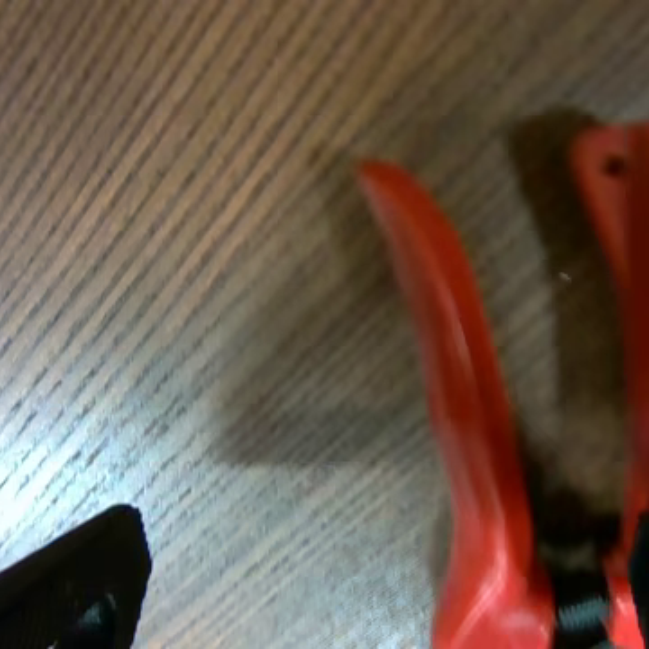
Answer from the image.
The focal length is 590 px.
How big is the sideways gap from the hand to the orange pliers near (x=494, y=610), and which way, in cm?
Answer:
right 1.9 cm
